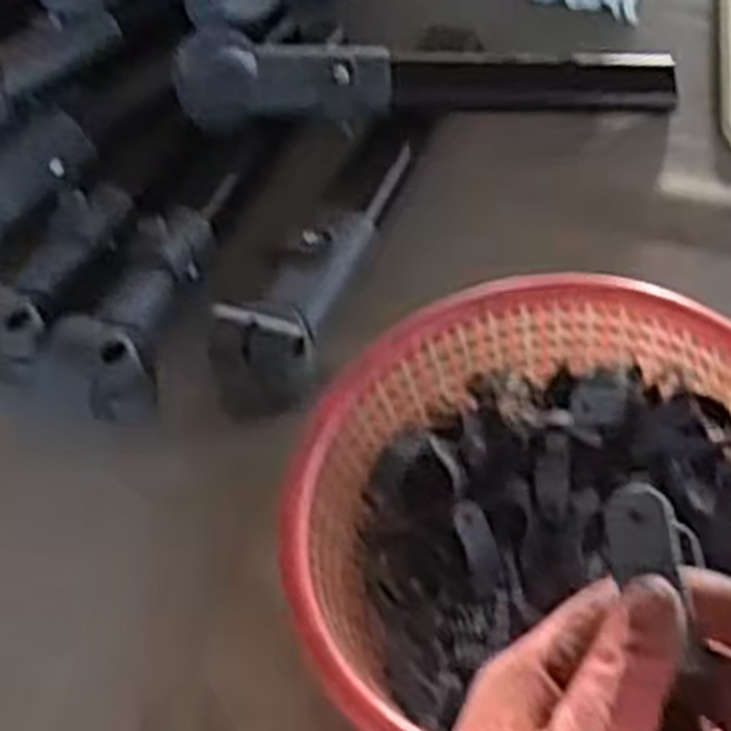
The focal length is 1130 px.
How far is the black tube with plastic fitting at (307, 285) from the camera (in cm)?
81.2
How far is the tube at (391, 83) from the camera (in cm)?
90.0
